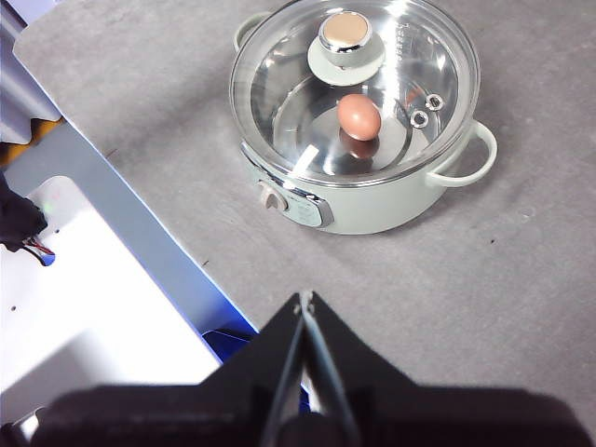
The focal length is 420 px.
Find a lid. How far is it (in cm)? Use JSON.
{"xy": [280, 84], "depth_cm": 50.3}
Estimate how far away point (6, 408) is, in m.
0.458
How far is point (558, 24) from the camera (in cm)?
57.0
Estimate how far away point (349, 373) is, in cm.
8.3
